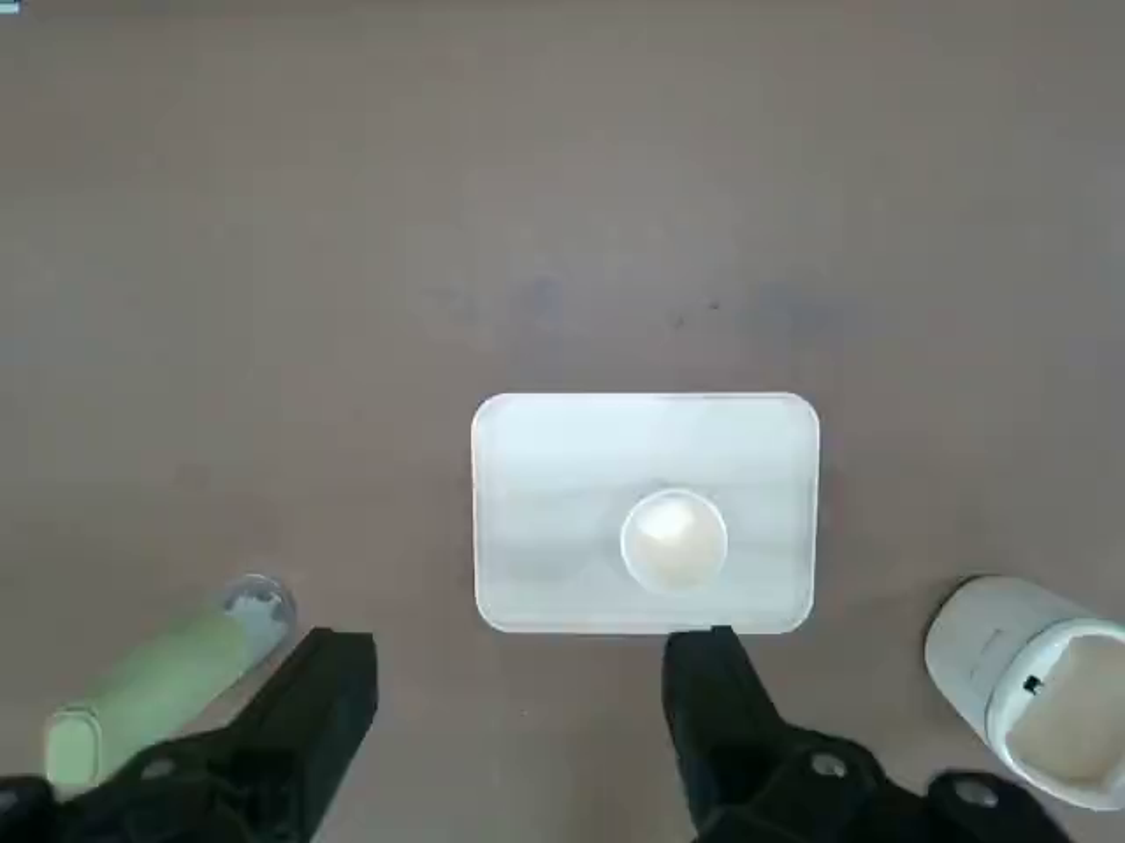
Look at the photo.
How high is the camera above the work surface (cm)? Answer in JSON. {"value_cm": 60.6}
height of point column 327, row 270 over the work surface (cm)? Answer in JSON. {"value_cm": 0.0}
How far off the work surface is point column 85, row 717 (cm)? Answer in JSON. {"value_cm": 21.1}
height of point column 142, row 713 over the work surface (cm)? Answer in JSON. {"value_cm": 18.3}
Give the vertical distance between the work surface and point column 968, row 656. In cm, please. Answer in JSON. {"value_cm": 7.7}
